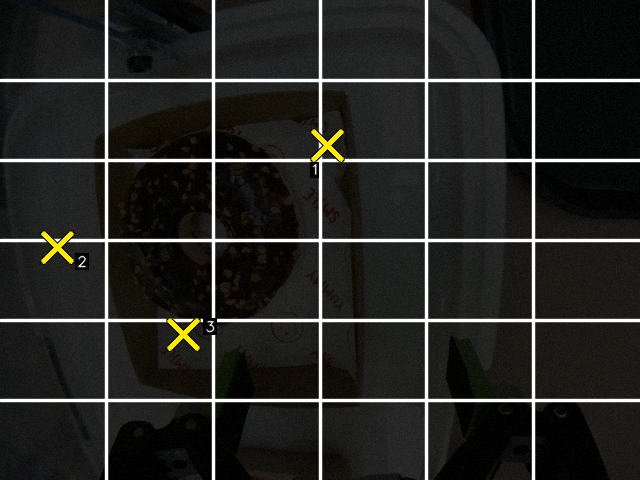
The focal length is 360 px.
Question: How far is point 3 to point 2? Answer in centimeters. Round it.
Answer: About 12 cm.

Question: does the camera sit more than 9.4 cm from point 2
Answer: Yes.

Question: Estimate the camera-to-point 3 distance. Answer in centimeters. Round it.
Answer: About 20 cm.

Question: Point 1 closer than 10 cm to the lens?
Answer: No.

